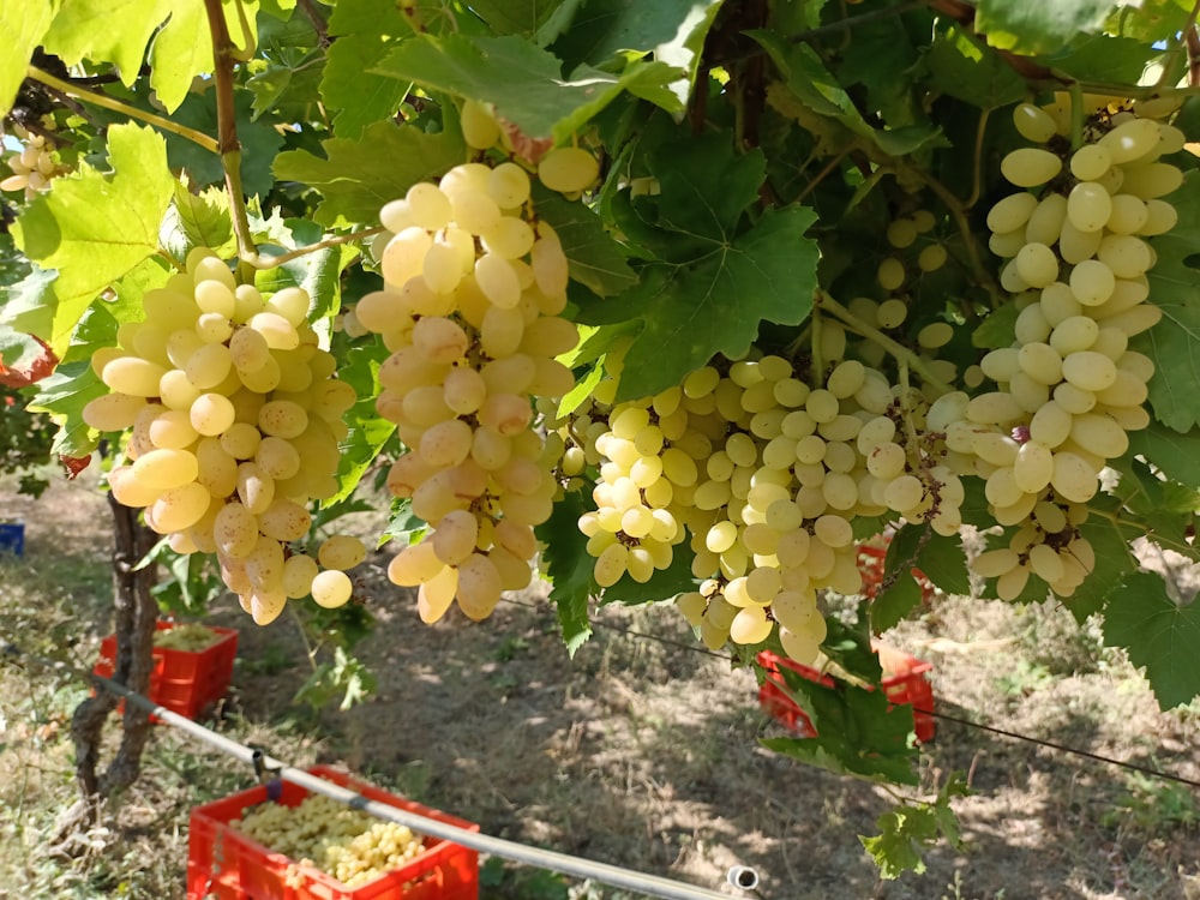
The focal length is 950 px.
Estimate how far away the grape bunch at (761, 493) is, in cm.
71.4
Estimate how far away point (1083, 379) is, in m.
0.622
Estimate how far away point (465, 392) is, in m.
0.464
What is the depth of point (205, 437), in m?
0.540
